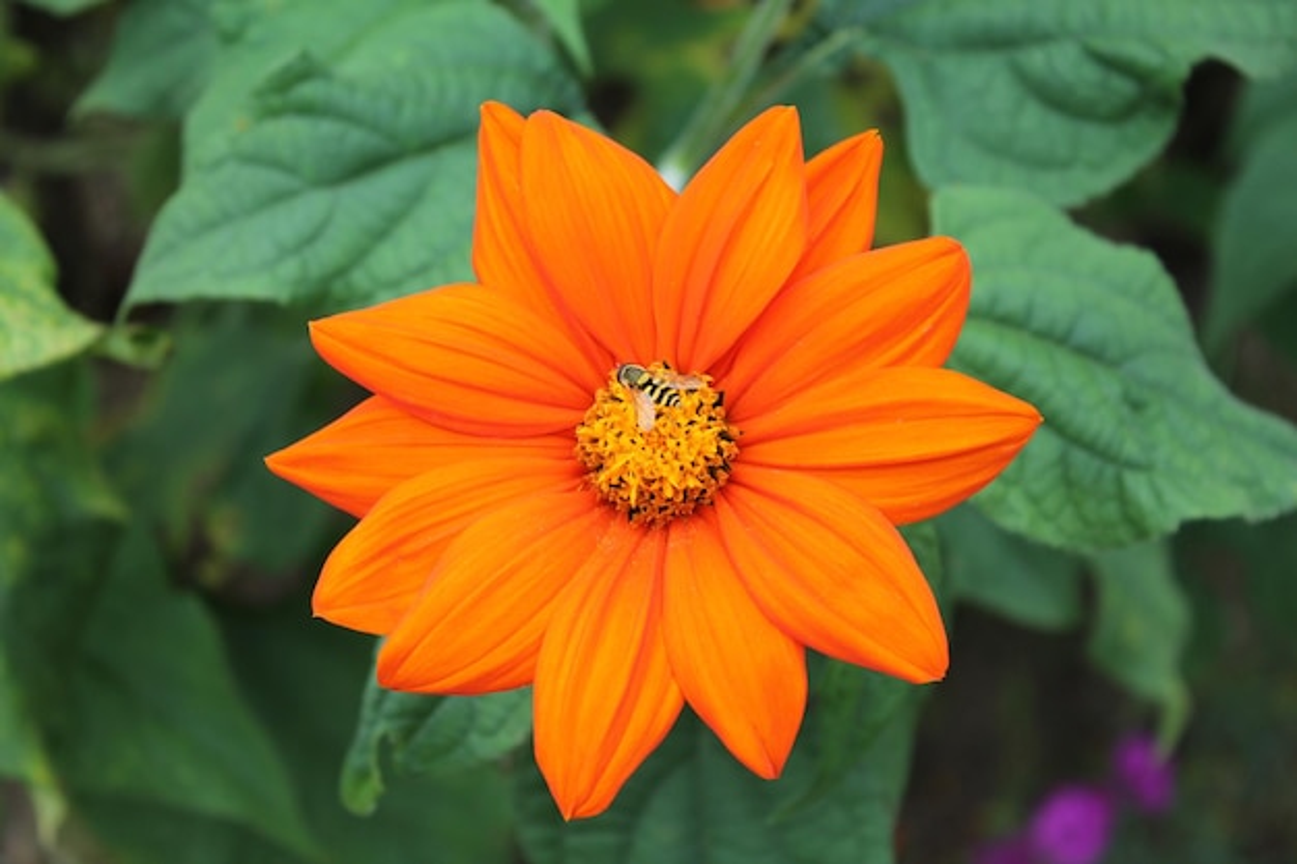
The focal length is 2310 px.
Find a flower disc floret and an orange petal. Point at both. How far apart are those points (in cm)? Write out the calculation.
Flower disc floret: at (657, 446), depth: about 24.5 cm
Orange petal: at (388, 454), depth: about 24.1 cm
Difference across the image: about 2.8 cm
Depth difference = 24.5 - 24.1 = 0.4 cm
Total distance = sqrt(difference across the image^2 + depth difference^2) = sqrt(2.8^2 + 0.4^2) = 2.8 cm
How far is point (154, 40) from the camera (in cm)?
34.5
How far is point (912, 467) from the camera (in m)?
0.230
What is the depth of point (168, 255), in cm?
28.5
